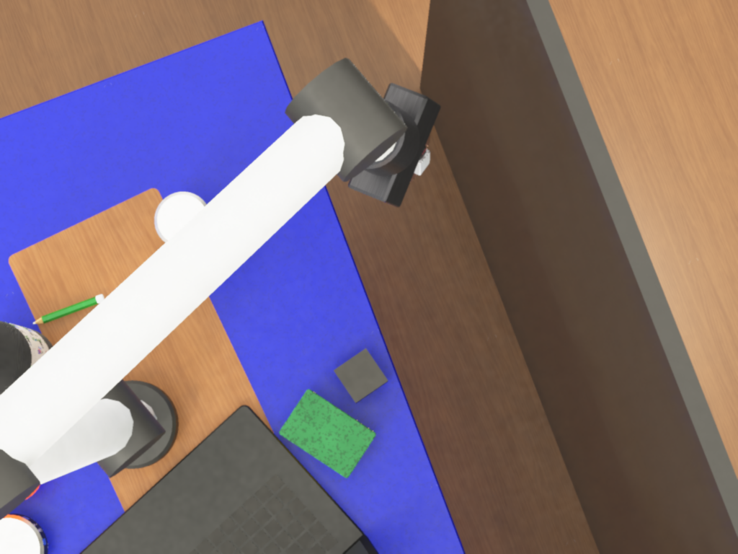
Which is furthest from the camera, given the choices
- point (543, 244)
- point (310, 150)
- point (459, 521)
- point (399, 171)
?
point (459, 521)

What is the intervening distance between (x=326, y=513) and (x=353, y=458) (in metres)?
0.078

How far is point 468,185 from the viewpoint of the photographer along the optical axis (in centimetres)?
286.0

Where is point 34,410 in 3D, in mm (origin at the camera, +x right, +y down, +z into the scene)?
(-282, 113, 1456)

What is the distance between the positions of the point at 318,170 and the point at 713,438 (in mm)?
450

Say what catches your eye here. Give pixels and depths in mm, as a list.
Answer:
- sponge (327, 433): 2063 mm

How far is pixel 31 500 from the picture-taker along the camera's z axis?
2096mm

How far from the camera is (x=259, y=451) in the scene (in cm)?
208.6

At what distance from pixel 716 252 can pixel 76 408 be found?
1.782 metres

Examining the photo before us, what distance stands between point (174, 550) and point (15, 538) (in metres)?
0.189

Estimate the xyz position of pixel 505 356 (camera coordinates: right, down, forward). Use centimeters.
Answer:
(23.9, 13.9, 301.7)

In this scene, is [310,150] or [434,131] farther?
[434,131]

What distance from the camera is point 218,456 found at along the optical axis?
2085 millimetres

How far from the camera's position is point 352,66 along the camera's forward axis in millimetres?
1639

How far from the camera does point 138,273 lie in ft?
5.026

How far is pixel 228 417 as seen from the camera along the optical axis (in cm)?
209.1

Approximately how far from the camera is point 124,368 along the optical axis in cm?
150.4

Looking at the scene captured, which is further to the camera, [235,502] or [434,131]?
[434,131]
